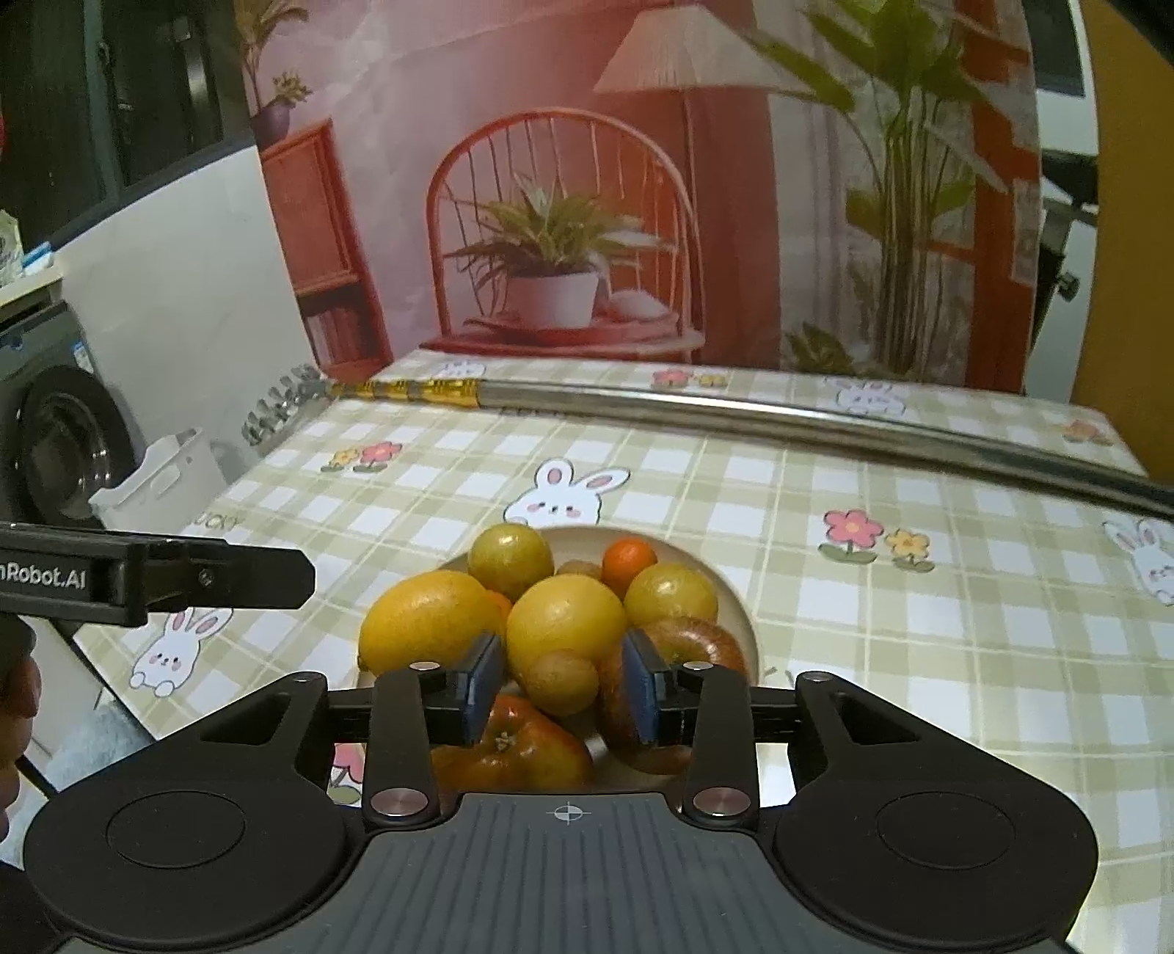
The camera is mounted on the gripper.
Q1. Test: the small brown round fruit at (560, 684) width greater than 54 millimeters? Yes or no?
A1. No.

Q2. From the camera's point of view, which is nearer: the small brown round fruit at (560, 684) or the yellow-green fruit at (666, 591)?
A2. The small brown round fruit.

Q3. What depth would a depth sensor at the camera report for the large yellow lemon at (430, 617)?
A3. Approx. 215 millimeters.

